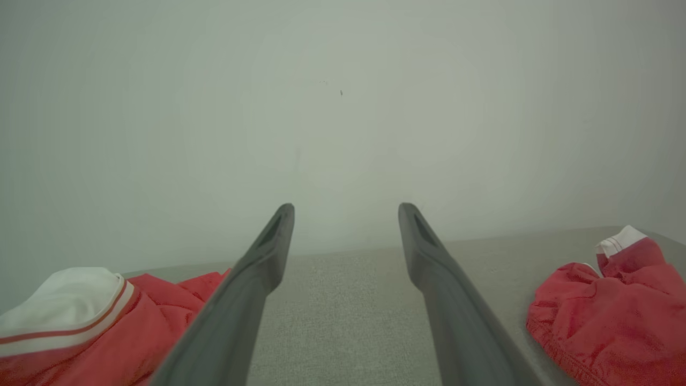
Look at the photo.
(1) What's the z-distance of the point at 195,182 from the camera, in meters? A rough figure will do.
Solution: about 0.50 meters
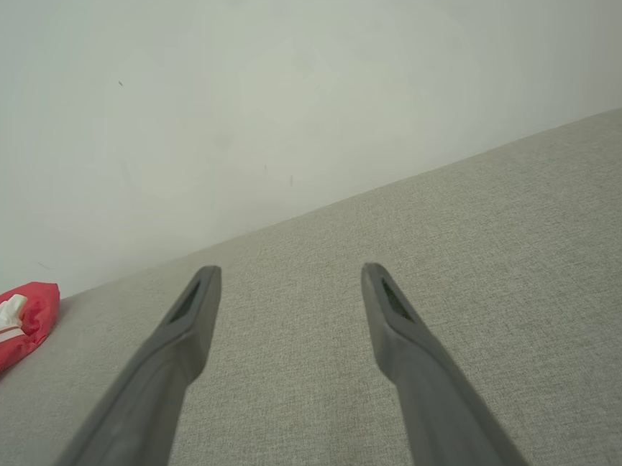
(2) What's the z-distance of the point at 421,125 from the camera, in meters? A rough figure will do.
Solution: about 0.56 meters
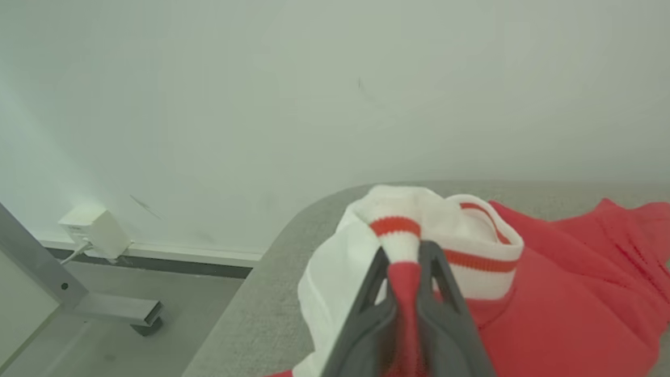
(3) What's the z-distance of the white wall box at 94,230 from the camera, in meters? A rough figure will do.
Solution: about 0.74 meters
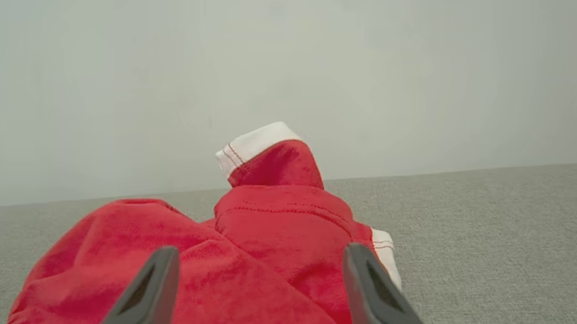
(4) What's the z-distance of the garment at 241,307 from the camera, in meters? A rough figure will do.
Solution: about 0.18 meters
